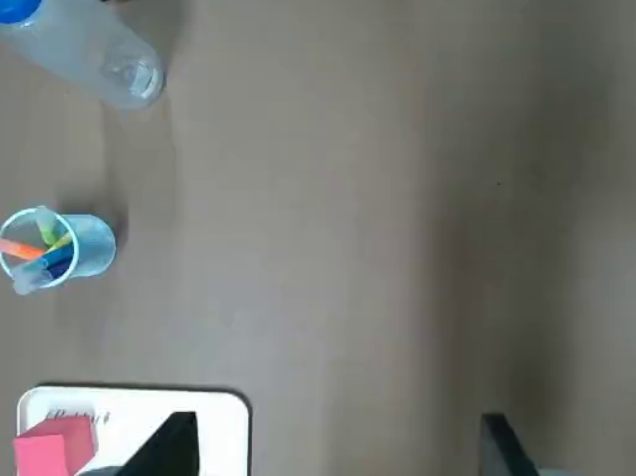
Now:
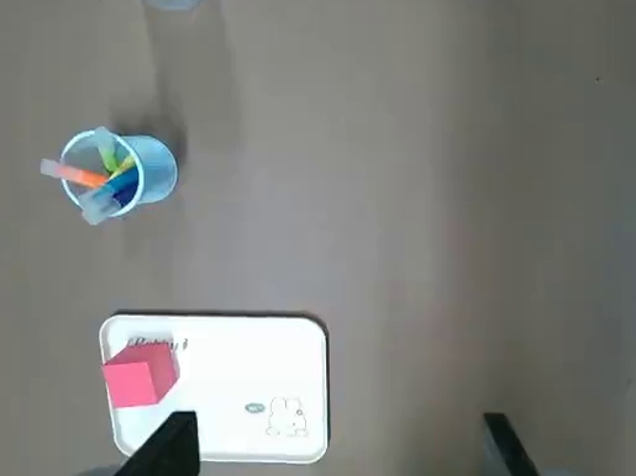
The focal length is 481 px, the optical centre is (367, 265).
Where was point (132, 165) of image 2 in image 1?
[69, 241]
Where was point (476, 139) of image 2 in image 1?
[392, 231]
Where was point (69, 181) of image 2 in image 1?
[5, 254]
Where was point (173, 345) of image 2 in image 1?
[94, 419]
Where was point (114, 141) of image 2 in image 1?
[54, 218]
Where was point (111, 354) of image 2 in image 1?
[27, 427]
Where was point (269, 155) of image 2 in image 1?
[204, 238]
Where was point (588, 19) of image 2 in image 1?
[486, 135]
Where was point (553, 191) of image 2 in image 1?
[462, 279]
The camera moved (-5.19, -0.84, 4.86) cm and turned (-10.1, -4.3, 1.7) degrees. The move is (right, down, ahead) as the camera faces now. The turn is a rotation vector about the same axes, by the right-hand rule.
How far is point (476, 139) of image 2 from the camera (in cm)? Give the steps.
Same point in image 1: (392, 231)
Lens distortion: small
Without the rotation = (392, 231) rotated by (10.1, 4.3, -1.7) degrees = (427, 142)
Shift in x = 427 - 476 = -49 px
Pixels from centre = 427 - 367 = 60 px
Depth = (focal length * move right - pixels from centre * move ahead) / shift = (481 * (-5.19) - 60 * 4.86) / (-49) = (-2496.39 - 291.6) / (-49) = -2787.99 / (-49) = 56.9 cm
